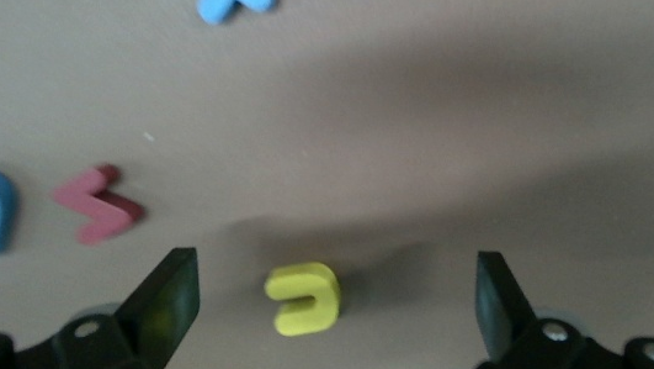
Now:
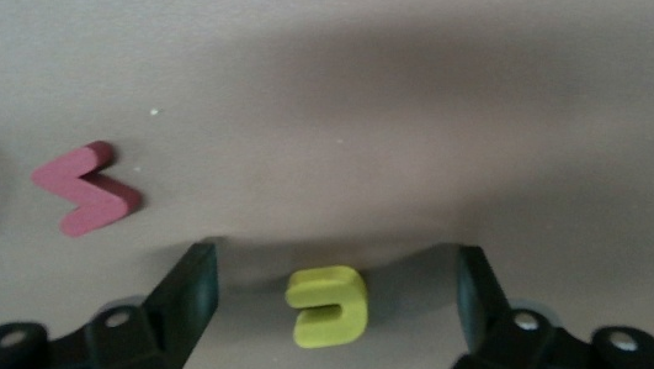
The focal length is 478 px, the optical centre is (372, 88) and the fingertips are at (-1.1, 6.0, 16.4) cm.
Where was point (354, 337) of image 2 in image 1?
[327, 325]
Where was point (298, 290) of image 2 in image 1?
[277, 284]
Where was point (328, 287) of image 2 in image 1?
[303, 281]
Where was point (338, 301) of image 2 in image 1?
[312, 293]
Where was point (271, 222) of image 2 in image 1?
[253, 226]
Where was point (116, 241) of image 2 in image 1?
[123, 248]
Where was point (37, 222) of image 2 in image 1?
[58, 234]
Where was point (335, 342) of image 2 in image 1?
[312, 330]
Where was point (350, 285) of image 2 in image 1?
[322, 278]
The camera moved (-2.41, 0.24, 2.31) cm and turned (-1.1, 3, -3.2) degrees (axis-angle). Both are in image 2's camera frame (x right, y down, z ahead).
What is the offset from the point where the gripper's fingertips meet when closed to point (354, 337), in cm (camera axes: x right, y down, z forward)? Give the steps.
In image 1: (327, 325)
Lens distortion: small
With the camera's turn undone = (327, 325) rotated by (1.1, -3, 3.2) degrees = (289, 312)
Parallax in x = 289 - 354 = -65 px
Pixels from centre = 289 - 372 = -83 px
Depth = (focal length · move right - pixels from centre · move ahead) / parallax = (478 · (-2.41) - (-83) · 2.31) / (-65) = (-1151.98 - (-191.73)) / (-65) = -960.25 / (-65) = 14.8 cm
Right of the camera = (x - centre x) · depth / focal length = (354 - 372) · 14.8 / 478 = -0.6 cm
Down from the camera = (y - centre y) · depth / focal length = (337 - 88) · 14.8 / 478 = 7.7 cm
From the fingertips = (right, down, depth) - fingertips = (-0.6, 7.7, 14.8) - (-1.1, 6.0, 16.4) = (0.5, 1.7, -1.6) cm
Between the fingers? maybe
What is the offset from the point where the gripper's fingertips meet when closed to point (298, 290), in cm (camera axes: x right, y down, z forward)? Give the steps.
In image 1: (277, 284)
Lens distortion: small
With the camera's turn undone = (277, 284) rotated by (1.1, -3, 3.2) degrees = (241, 269)
Parallax in x = 241 - 298 = -57 px
Pixels from centre = 241 - 372 = -131 px
Depth = (focal length · move right - pixels from centre · move ahead) / parallax = (478 · (-2.41) - (-131) · 2.31) / (-57) = (-1151.98 - (-302.61)) / (-57) = -849.37 / (-57) = 14.9 cm
Right of the camera = (x - centre x) · depth / focal length = (298 - 372) · 14.9 / 478 = -2.3 cm
Down from the camera = (y - centre y) · depth / focal length = (290 - 88) · 14.9 / 478 = 6.3 cm
From the fingertips = (right, down, depth) - fingertips = (-2.3, 6.3, 14.9) - (-1.1, 6.0, 16.4) = (-1.2, 0.3, -1.5) cm
Between the fingers? yes
